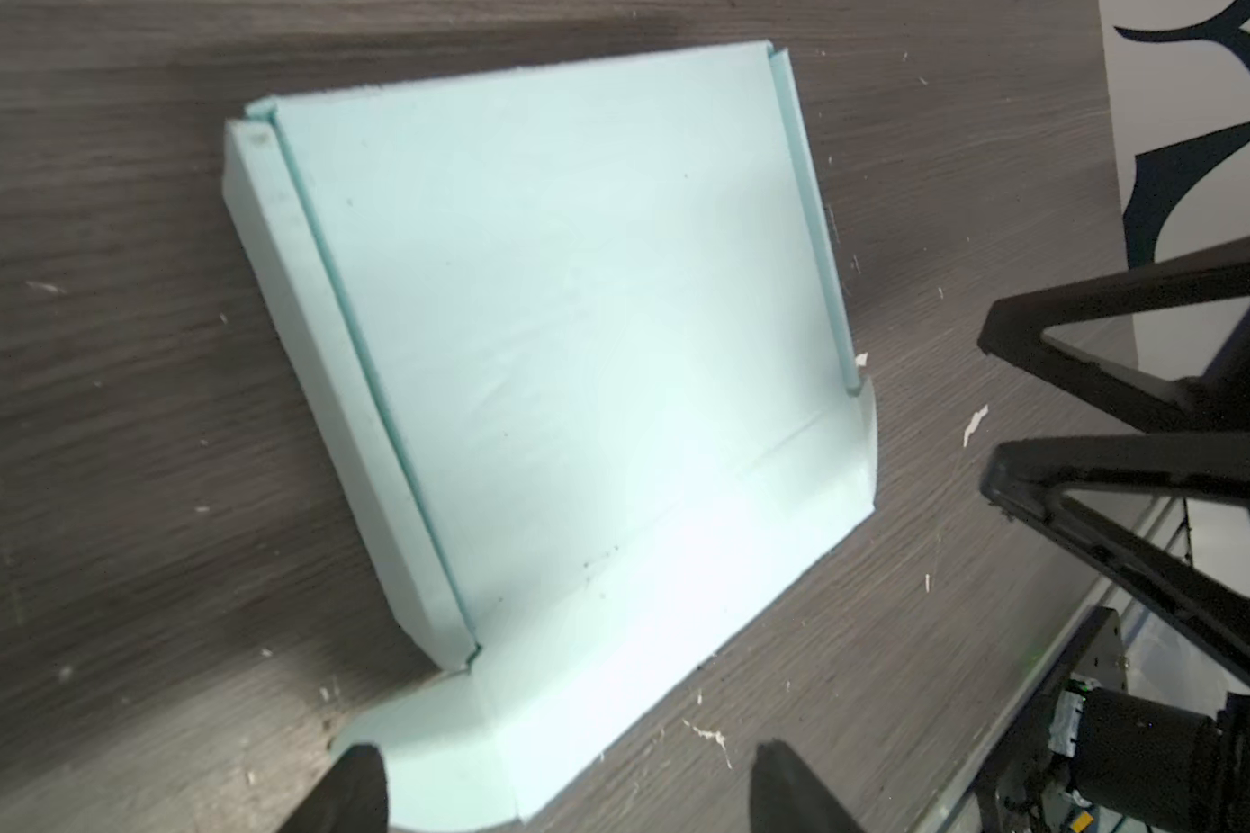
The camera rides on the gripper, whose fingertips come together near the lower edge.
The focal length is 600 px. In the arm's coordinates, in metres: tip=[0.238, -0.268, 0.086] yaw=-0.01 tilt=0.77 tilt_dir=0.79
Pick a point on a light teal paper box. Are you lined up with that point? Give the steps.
Light teal paper box: at (543, 256)
Where the gripper would land, going straight down: (493, 735)
Error right in the picture ≈ 0.012 m
Error up in the picture ≈ 0.088 m
Picture right, in the arm's axes = (cos(yaw), sin(yaw)) = (cos(-0.01), sin(-0.01)) = (1.000, -0.010)
Picture up, in the arm's axes = (-sin(yaw), cos(yaw)) = (0.010, 1.000)
Move = error right × picture right + error up × picture up = 0.012 × (1.000, -0.010) + 0.088 × (0.010, 1.000) = (0.013, 0.088) m
New position = tip + move = (0.238, -0.268) + (0.013, 0.088) = (0.251, -0.180) m
Distance to move = √(0.013² + 0.088²) = 0.089 m
Lined up (within 0.02 m)? 0.089 ≥ 0.02, so no
